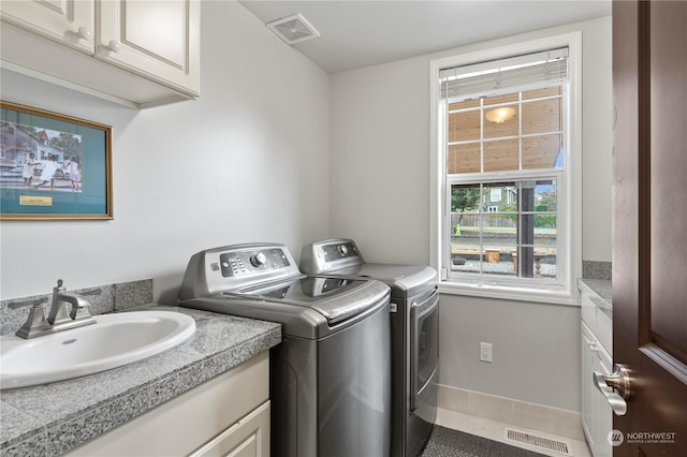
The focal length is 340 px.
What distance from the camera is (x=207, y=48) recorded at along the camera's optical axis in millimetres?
1736

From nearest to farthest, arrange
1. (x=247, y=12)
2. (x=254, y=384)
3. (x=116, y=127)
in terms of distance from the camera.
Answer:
(x=254, y=384), (x=116, y=127), (x=247, y=12)

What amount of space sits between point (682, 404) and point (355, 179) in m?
2.39

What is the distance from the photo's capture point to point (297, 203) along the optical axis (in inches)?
98.0

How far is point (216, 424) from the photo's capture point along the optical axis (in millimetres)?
944

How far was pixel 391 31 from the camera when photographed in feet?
7.30

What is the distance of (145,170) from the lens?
1.47 m

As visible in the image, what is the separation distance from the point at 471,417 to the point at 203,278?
200 cm

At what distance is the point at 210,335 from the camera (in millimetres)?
1054

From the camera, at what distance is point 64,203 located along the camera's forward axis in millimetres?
1200

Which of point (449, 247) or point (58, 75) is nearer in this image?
point (58, 75)

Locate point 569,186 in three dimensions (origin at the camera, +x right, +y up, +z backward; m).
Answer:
(1.42, 0.27, -2.15)

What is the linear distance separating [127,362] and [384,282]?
1.20 metres

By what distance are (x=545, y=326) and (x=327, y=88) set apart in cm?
239

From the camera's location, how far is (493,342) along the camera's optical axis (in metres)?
2.31

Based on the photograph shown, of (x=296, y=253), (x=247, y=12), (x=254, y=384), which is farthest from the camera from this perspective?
(x=296, y=253)

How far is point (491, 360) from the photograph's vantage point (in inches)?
91.1

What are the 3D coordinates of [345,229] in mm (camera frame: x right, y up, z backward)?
(13, -4, -2814)

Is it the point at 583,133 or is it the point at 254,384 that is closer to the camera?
the point at 254,384

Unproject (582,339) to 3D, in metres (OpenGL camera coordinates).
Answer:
(1.42, -0.66, -2.04)

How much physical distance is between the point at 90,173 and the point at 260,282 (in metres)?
0.82

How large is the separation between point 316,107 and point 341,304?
1915mm

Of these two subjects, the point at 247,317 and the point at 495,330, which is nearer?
the point at 247,317
